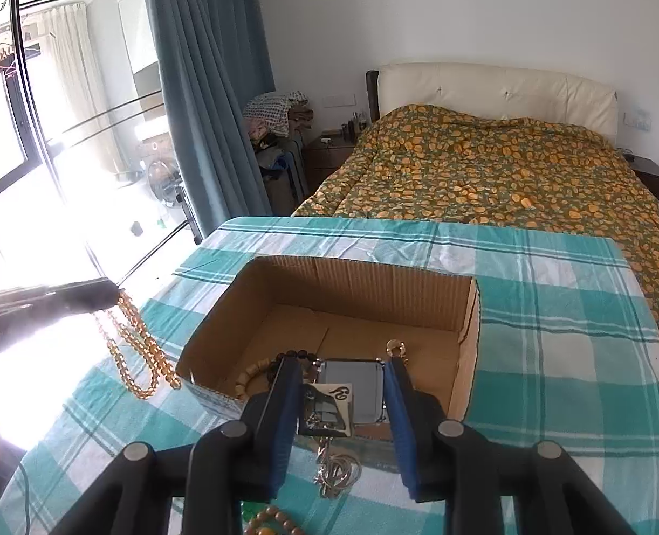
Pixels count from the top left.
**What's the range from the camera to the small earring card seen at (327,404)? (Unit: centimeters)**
Somewhere near 10.5 cm.

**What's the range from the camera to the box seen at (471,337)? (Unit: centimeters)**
Somewhere near 28.7 cm.

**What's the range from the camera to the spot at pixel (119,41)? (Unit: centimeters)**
Somewhere near 182.2 cm.

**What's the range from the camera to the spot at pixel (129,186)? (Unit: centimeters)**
Somewhere near 223.1 cm.

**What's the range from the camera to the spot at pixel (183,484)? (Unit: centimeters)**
Somewhere near 5.9 cm.

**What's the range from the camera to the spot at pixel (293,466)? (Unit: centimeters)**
Somewhere near 27.9 cm.

